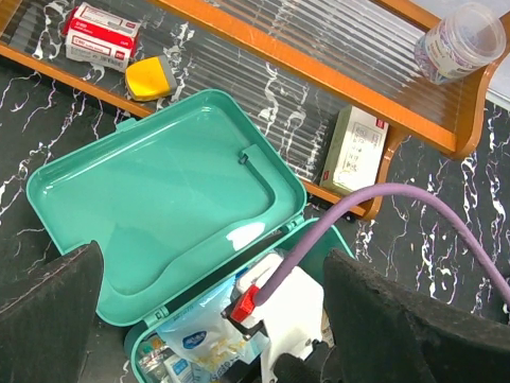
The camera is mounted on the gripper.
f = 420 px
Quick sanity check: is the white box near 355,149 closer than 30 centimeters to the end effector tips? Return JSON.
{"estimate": false}

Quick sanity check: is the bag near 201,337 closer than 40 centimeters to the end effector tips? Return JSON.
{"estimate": true}

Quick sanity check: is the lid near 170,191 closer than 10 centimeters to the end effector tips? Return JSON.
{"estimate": false}

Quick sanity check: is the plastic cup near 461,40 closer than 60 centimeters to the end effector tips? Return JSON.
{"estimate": true}

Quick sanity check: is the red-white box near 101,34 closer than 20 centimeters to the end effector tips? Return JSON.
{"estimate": false}

